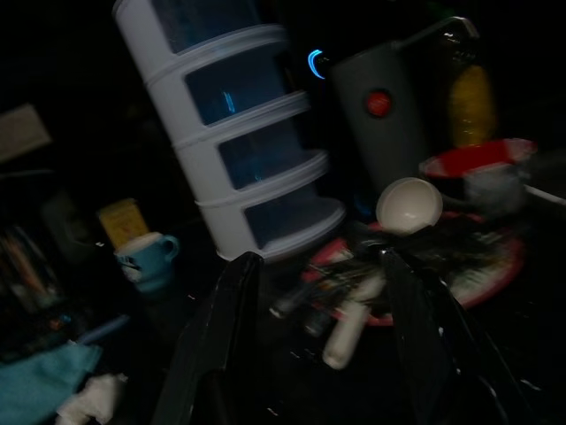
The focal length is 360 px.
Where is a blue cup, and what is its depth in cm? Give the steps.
Pixel: (146, 258)
Opposite edges: (124, 275), (178, 248)
Size in pixels = sqrt((178 - 124)^2 + (275 - 248)^2) = 60 px
Real size ≈ 10.1 cm
Distance = focal length * real size / size in pixels = 360 * 10.1 / 60 = 60.6 cm
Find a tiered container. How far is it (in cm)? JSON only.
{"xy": [244, 212], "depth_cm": 53.6}
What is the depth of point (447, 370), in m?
0.067
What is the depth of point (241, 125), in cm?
50.3
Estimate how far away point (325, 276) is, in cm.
38.5
